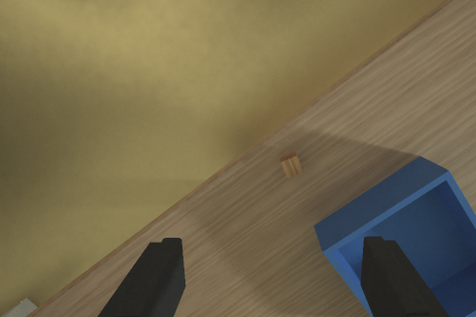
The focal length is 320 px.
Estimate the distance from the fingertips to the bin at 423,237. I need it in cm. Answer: 30.7
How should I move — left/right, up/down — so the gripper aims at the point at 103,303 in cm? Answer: left: 20.7 / down: 19.7
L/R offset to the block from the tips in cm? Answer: right: 2.0
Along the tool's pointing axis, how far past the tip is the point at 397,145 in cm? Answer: 22.6
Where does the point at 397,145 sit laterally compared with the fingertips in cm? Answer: right: 13.9
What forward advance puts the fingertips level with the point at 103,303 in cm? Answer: 21.4
